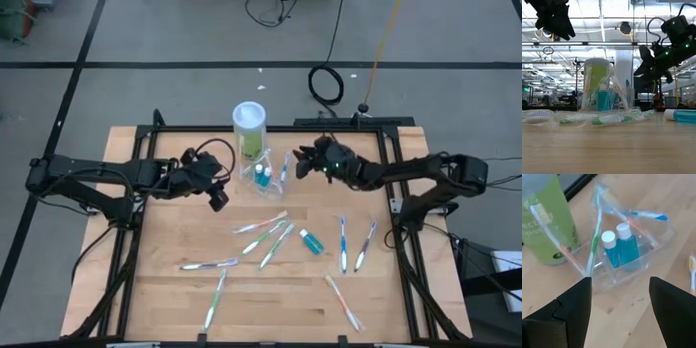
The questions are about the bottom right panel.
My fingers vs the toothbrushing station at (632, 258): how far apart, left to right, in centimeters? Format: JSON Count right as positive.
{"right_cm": 4.0}
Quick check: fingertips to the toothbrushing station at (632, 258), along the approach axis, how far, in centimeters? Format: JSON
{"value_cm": 19.4}
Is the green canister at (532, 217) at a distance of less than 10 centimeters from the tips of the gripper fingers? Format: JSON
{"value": false}
